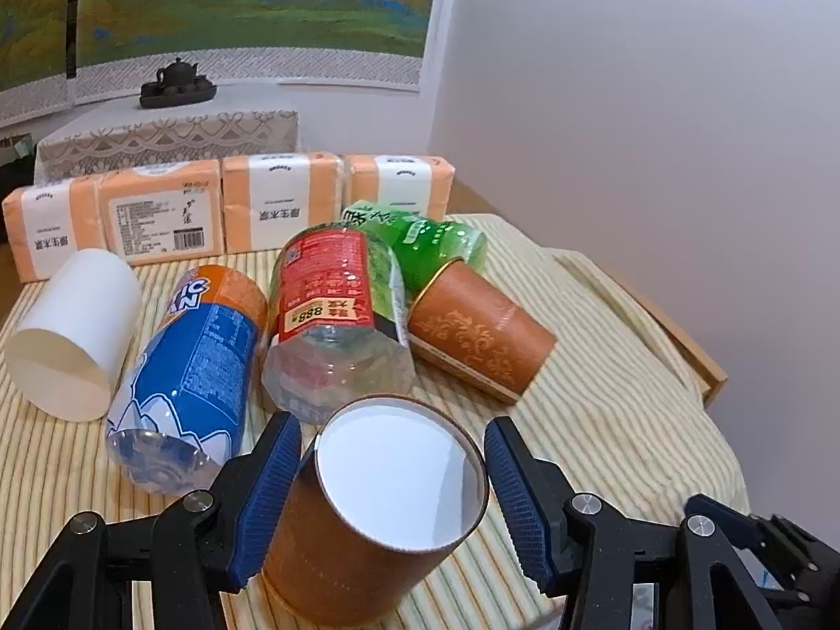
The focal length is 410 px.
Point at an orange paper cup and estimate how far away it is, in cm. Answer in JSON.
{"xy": [466, 328], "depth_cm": 24.6}
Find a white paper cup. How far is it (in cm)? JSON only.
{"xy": [64, 355], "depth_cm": 17.0}
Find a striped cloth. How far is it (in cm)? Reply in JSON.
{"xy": [615, 409], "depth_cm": 26.8}
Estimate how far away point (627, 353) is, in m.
0.32
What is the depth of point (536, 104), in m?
1.15
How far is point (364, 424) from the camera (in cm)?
11.9
